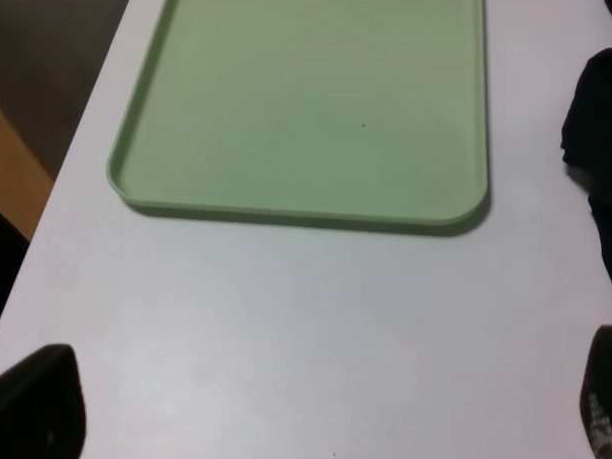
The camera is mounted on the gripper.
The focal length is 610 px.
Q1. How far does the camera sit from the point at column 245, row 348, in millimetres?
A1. 360 millimetres.

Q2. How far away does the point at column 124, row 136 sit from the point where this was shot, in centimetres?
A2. 43.3 centimetres.

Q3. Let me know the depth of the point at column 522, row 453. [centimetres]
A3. 32.7 centimetres.

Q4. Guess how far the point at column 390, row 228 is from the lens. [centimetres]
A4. 39.9 centimetres.

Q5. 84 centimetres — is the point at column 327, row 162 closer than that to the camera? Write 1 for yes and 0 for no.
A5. 1

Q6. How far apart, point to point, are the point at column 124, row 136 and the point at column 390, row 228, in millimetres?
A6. 196 millimetres.

